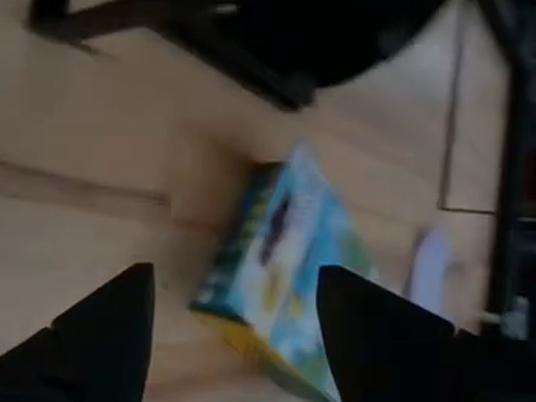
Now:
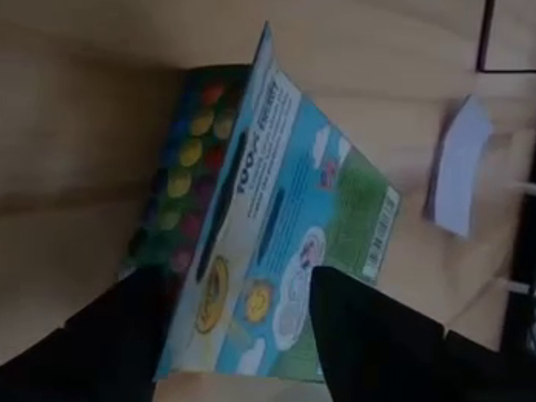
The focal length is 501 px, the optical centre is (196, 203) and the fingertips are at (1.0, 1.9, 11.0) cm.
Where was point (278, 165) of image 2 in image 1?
[313, 221]
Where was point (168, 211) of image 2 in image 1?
[244, 238]
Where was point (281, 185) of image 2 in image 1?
[314, 233]
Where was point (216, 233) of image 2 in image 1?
[272, 250]
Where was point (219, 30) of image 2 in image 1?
[285, 146]
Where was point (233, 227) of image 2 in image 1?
[284, 250]
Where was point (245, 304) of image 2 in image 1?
[289, 304]
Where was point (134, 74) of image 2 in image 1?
[234, 162]
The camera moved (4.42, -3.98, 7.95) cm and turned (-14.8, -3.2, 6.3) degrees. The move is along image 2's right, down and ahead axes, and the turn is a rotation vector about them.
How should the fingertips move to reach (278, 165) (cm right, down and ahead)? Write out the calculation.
In image 1: (313, 221)
Lens distortion: small
Without the rotation = (313, 221) rotated by (14.8, 3.2, -6.3) degrees = (341, 74)
Shift in y = 74 − 165 = -91 px
Pixels from centre = 74 − 203 = -129 px
Depth = (focal length × move down − pixels from centre × move ahead) / shift = (501 × (-3.98) − (-129) × 7.95) / (-91) = (-1993.98 − (-1025.55)) / (-91) = -968.43 / (-91) = 10.6 cm
Right of the camera = (x − centre x) × depth / focal length = (278 − 196) × 10.6 / 501 = 1.7 cm
Down from the camera = (y − centre y) × depth / focal length = (165 − 203) × 10.6 / 501 = -0.8 cm
Offset = (right, down, depth) − fingertips = (1.7, -0.8, 10.6) − (1.0, 1.9, 11.0) = (0.7, -2.7, -0.4) cm
Would closing now pinch that exact spot? no
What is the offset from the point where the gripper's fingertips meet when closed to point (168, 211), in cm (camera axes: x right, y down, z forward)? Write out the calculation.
In image 1: (244, 238)
Lens distortion: small
Without the rotation = (244, 238) rotated by (14.8, 3.2, -6.3) degrees = (270, 100)
Shift in y = 100 − 211 = -111 px
Pixels from centre = 100 − 203 = -103 px
Depth = (focal length × move down − pixels from centre × move ahead) / shift = (501 × (-3.98) − (-103) × 7.95) / (-111) = (-1993.98 − (-818.85)) / (-111) = -1175.13 / (-111) = 10.6 cm
Right of the camera = (x − centre x) × depth / focal length = (168 − 196) × 10.6 / 501 = -0.6 cm
Down from the camera = (y − centre y) × depth / focal length = (211 − 203) × 10.6 / 501 = 0.2 cm
Offset = (right, down, depth) − fingertips = (-0.6, 0.2, 10.6) − (1.0, 1.9, 11.0) = (-1.6, -1.7, -0.4) cm
Would closing now pinch that exact spot? maybe
